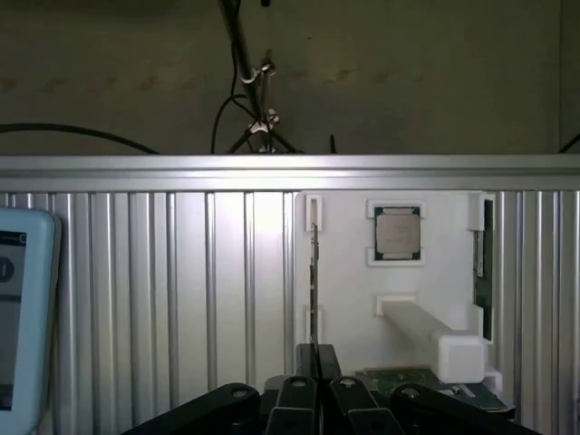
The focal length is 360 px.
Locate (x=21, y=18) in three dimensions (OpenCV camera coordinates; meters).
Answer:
(-0.916, -0.695, 1.210)

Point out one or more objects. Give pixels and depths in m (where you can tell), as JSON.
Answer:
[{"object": "processor chip", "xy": [397, 234], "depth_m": 0.343}, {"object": "white holder", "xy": [349, 273], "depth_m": 0.355}, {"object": "ram", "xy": [314, 263]}]

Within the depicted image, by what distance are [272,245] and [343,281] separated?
0.080 m

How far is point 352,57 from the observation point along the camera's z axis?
1229 millimetres

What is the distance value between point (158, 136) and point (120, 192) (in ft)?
3.004

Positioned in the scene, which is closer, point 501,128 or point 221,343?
point 221,343

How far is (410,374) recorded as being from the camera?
0.338 m

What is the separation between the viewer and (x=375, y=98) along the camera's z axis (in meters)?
1.226

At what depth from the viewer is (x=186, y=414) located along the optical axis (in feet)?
0.289

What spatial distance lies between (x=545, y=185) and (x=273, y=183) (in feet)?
0.924

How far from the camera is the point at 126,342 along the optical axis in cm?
36.1

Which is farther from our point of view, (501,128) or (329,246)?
(501,128)

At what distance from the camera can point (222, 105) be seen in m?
1.191

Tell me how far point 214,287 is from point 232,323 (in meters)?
0.042

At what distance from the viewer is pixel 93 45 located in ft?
3.969

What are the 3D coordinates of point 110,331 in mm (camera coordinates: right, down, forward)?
(-183, 112, 361)

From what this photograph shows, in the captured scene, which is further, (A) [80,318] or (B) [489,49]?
(B) [489,49]

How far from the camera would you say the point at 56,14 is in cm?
121.1
